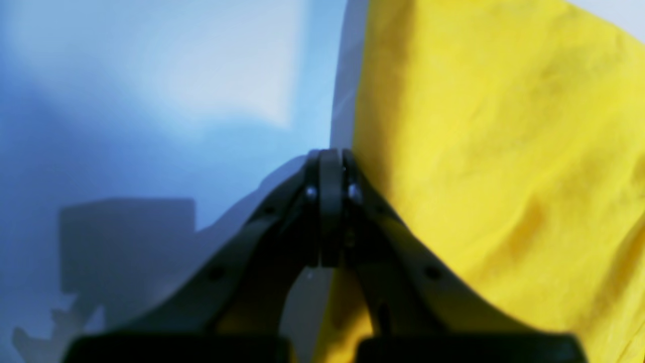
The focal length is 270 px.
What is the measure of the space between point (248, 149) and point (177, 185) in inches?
1.32

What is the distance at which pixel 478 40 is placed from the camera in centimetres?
13.8

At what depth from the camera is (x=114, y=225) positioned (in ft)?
0.371

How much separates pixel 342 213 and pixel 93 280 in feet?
0.353

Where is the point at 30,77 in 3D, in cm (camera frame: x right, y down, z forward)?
(-12.0, -4.3, 10.7)

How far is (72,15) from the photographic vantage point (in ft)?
0.357

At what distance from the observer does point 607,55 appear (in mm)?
151

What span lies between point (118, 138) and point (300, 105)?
0.077m

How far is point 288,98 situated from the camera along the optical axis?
123 mm

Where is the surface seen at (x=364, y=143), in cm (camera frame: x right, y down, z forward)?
(1.6, -1.8, 12.2)

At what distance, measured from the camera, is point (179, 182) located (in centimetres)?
11.7

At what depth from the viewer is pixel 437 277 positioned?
0.063 metres

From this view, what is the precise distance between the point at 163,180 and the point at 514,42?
0.605 ft

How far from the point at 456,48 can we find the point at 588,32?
3.29 inches

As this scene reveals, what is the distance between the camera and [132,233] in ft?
0.375

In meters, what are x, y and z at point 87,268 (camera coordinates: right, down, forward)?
(-0.100, 0.035, 0.112)

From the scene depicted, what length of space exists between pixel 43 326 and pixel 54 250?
3.2 cm

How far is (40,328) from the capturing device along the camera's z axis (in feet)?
0.359

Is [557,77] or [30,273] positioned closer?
[30,273]
